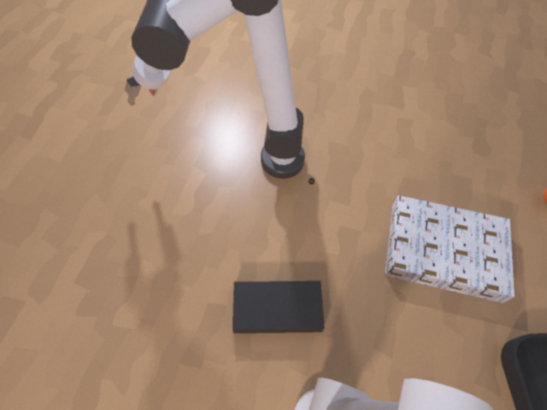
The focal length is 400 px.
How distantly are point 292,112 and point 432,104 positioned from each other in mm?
578

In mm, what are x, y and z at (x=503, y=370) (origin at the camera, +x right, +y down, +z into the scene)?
(513, 368, 883)

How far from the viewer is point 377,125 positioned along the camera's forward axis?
4.041 feet

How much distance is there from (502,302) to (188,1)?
95.5 centimetres

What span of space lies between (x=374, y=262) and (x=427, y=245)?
0.134 m

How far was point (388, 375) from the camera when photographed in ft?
2.868

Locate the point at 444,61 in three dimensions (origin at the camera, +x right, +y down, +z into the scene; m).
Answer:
(0.598, -0.502, 1.383)

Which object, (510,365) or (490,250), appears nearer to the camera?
(510,365)

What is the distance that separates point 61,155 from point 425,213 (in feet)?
3.364

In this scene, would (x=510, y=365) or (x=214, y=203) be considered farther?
(x=214, y=203)

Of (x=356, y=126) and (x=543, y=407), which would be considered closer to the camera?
(x=543, y=407)

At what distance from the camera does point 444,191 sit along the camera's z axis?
1.115 m

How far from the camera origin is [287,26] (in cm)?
145.7

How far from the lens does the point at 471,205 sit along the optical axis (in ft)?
3.591

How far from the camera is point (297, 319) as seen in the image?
0.886 meters

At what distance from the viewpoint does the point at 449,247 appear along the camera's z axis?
0.972m

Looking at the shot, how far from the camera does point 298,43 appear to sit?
1414mm

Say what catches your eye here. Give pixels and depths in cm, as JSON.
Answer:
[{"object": "box", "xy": [278, 307], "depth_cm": 89.9}]
